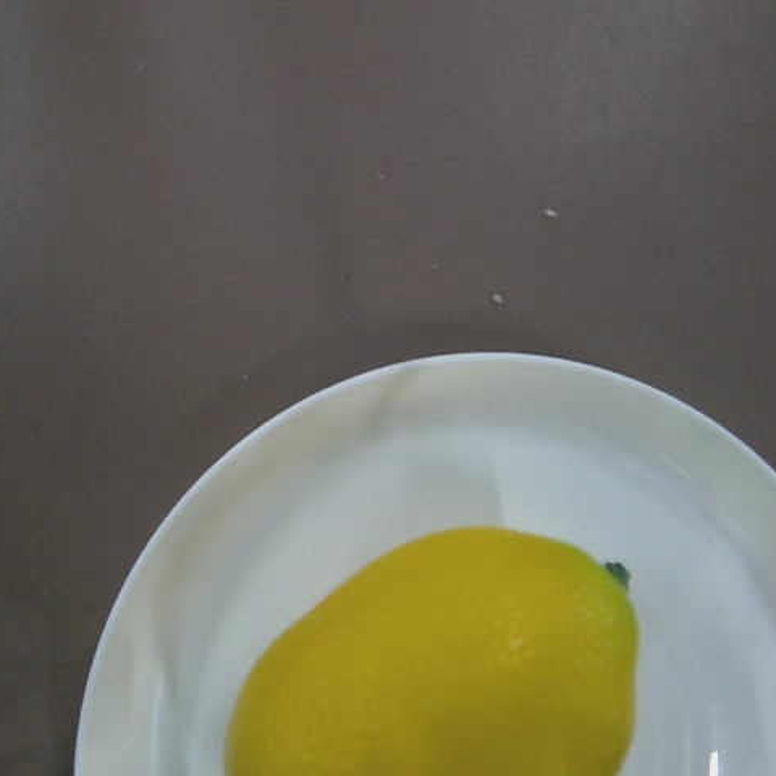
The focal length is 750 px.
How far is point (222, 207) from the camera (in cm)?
19.8
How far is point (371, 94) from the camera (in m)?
0.20
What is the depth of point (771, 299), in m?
0.20
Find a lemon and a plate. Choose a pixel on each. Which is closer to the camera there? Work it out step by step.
Lemon: at (443, 662), depth ≈ 14.5 cm
Plate: at (396, 438), depth ≈ 18.6 cm
Depths: 14.5 < 18.6
Answer: lemon
